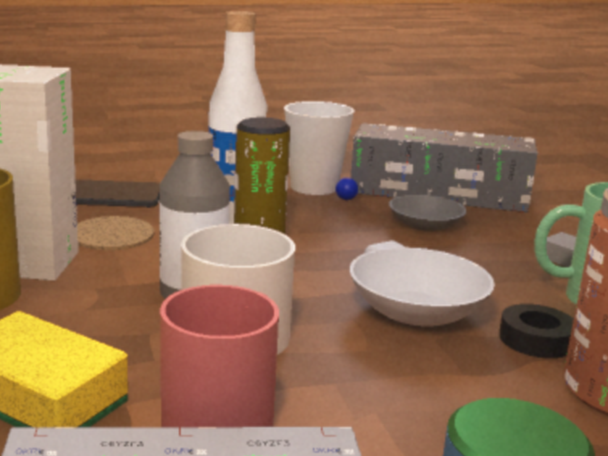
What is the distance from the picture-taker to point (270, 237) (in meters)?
0.694

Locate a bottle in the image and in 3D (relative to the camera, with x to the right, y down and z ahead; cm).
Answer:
(189, 203), at (-9.7, -2.0, 69.8)

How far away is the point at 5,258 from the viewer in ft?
2.270

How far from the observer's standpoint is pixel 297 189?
3.420ft

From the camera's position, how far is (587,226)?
0.764 metres

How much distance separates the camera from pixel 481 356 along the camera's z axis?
0.684 m

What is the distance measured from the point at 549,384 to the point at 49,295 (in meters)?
0.423

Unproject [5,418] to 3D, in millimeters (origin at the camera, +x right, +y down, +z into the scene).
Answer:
(-202, 129, 548)

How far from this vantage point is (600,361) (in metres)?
0.606

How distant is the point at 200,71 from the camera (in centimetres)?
175.8

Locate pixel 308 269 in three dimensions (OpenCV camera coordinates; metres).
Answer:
(0.003, 0.041, 0.822)

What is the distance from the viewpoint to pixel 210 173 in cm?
70.6
